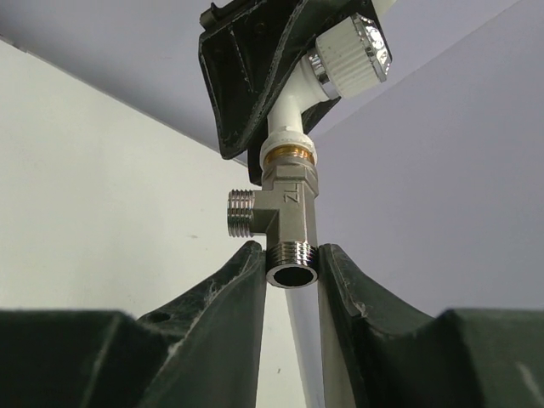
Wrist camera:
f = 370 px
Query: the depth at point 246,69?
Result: Looks like 20.8 cm.
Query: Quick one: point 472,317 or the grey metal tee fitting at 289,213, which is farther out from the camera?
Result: The grey metal tee fitting at 289,213 lies farther out.
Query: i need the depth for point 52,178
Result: I'd estimate 58.7 cm.
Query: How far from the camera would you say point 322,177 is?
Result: 97.6 cm or so.
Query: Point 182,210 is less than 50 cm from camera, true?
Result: No.
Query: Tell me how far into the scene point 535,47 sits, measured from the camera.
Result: Around 68.3 cm.
